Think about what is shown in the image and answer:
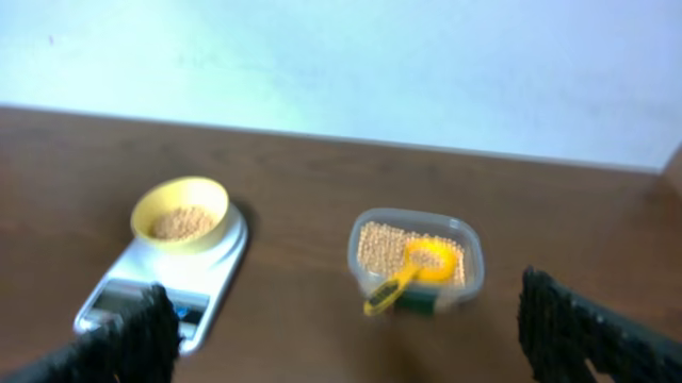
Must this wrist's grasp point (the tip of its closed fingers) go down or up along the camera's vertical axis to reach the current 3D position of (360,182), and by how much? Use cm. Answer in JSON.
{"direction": "up", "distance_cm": 4.8}

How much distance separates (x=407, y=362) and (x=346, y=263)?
0.498 ft

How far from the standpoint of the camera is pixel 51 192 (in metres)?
0.592

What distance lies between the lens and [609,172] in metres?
0.686

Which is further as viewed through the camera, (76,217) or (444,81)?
(444,81)

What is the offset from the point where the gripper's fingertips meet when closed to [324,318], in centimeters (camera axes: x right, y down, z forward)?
(-1.6, 12.4, 32.9)

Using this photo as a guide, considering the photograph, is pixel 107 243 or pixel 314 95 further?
pixel 314 95

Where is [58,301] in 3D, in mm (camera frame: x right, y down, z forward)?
(-354, 142, 434)

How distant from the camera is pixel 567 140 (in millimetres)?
678

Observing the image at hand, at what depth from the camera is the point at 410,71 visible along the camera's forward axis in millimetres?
637

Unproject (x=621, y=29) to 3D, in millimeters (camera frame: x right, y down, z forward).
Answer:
(457, -258, 552)

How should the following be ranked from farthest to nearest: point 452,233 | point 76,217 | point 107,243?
point 76,217 > point 107,243 > point 452,233

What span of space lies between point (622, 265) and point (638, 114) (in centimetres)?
30.8

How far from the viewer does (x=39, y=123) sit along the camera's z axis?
768 mm

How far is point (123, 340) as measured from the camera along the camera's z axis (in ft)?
0.248

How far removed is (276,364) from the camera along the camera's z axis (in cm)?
38.0

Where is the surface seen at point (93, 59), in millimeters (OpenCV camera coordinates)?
(-507, -271, 710)

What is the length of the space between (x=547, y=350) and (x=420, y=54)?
0.617 metres

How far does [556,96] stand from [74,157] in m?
0.924

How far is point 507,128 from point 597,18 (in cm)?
21.7

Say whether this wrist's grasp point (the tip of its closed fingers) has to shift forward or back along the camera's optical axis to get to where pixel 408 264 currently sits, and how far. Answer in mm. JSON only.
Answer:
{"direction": "forward", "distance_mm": 303}

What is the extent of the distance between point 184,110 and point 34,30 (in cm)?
31.8

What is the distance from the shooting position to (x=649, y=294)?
0.470 meters

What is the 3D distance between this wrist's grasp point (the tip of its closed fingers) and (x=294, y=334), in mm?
345

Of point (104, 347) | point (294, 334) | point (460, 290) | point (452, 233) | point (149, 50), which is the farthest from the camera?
point (149, 50)

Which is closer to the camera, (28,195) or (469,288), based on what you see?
(469,288)

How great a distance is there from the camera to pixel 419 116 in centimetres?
68.9
